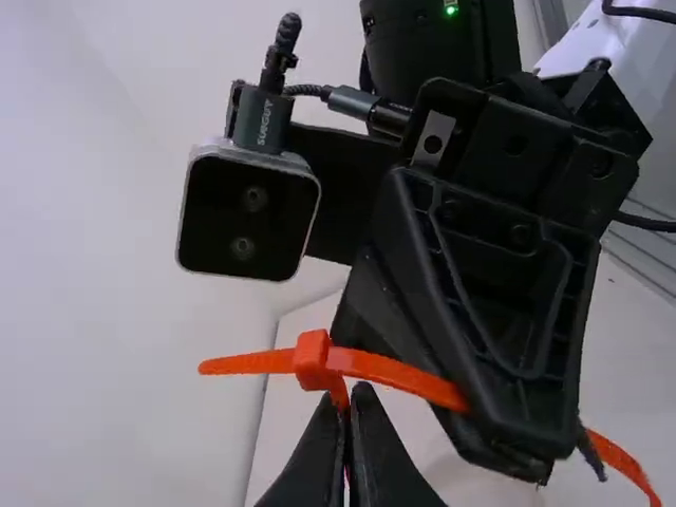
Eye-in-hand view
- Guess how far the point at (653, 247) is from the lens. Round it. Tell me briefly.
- About 25 in.
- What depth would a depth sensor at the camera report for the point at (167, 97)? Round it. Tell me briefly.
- 32 in.
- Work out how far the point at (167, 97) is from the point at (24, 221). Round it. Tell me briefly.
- Just about 17 in.
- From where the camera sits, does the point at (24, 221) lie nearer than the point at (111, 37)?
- Yes
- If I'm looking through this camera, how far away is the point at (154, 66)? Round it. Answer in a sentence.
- I'd estimate 31 in.
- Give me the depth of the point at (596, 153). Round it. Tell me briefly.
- Somewhere near 5 in.
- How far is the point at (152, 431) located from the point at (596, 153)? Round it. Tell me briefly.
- approx 23 in
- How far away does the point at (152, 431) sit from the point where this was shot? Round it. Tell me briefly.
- Looks like 21 in.
